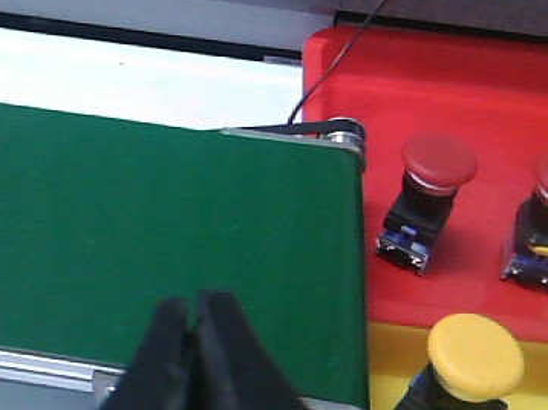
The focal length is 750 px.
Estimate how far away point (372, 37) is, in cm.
54.3
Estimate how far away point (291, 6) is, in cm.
53.3
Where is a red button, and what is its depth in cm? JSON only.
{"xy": [440, 159], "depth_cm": 38.7}
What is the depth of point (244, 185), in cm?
38.1
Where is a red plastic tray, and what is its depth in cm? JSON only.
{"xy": [518, 98], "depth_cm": 54.4}
